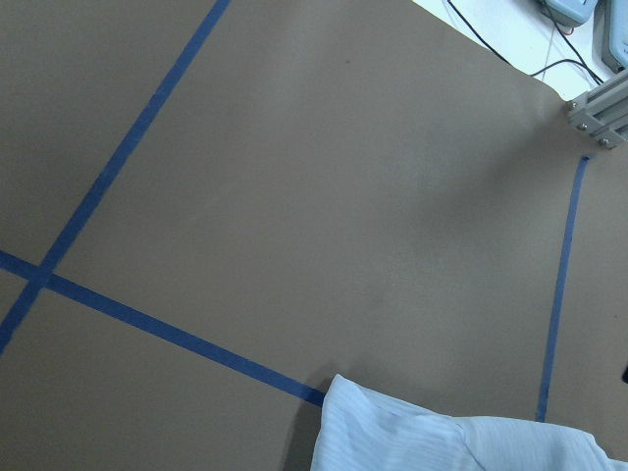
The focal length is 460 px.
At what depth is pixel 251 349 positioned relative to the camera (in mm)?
323

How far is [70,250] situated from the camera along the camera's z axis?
0.301 meters

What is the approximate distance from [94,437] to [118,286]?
9.4 centimetres

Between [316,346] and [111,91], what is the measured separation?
0.799ft

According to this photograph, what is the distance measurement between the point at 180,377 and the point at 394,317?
6.70 inches

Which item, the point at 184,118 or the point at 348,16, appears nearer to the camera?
the point at 184,118

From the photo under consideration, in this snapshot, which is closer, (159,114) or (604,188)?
(159,114)

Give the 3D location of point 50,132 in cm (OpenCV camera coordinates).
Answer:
(-18.3, -7.3, 31.6)

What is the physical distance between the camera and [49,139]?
1.034 feet

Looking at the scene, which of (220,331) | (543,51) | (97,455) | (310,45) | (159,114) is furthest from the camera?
(543,51)

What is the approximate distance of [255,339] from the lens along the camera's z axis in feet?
1.069

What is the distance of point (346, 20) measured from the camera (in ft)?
1.434

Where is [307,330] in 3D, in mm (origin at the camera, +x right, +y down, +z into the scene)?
(-5, 69, 341)

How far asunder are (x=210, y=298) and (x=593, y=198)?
41.5cm

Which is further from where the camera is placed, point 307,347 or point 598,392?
point 598,392

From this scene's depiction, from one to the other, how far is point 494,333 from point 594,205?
20.3cm

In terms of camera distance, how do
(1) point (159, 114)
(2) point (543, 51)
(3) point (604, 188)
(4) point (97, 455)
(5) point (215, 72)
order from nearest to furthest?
(4) point (97, 455) < (1) point (159, 114) < (5) point (215, 72) < (3) point (604, 188) < (2) point (543, 51)

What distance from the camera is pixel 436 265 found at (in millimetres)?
396

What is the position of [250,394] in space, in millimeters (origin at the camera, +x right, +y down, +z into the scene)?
(-44, 108, 314)

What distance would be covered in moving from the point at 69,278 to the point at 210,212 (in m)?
0.103

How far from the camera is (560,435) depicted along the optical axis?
38.0cm

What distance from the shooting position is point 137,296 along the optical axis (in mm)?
307

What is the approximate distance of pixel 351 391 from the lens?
1.074 feet
